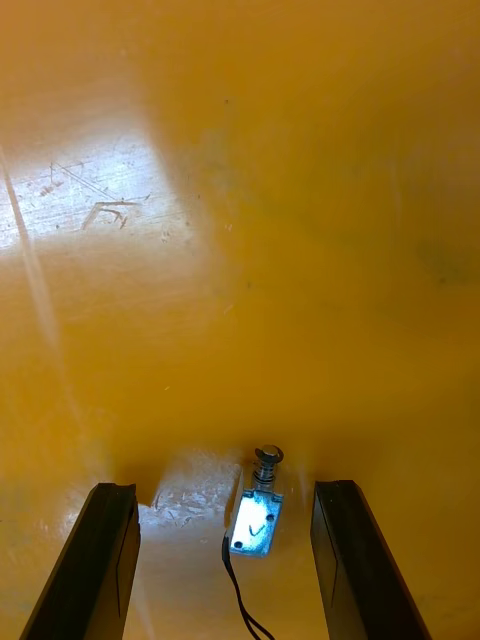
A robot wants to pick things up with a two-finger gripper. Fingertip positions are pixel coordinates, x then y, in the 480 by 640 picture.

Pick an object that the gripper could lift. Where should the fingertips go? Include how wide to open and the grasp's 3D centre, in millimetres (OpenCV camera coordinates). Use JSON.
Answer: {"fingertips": [[199, 475], [312, 516]], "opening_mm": 33, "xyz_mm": [7, 50, 106]}

